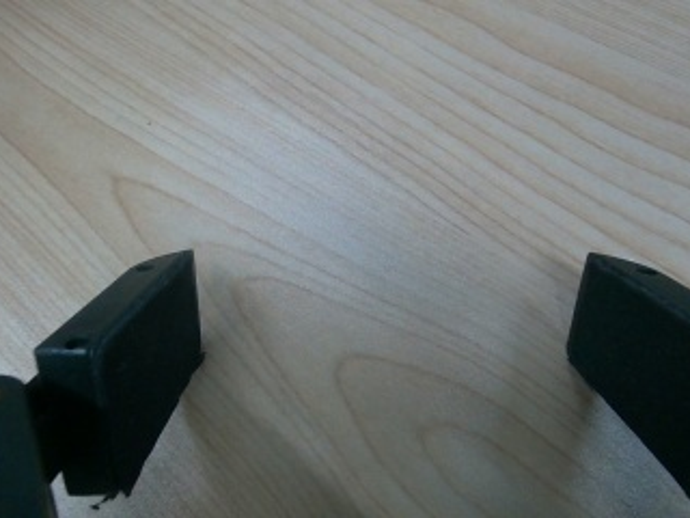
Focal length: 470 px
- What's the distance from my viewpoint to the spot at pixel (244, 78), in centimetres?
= 13.9
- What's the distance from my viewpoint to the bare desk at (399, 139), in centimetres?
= 12.8
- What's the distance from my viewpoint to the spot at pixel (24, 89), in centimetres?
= 13.7
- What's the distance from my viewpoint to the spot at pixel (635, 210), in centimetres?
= 11.8
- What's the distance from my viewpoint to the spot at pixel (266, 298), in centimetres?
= 10.6
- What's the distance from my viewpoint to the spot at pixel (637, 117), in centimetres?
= 13.3
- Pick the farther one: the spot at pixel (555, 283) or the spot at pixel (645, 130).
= spot at pixel (645, 130)
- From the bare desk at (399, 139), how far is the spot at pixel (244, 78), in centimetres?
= 5.1
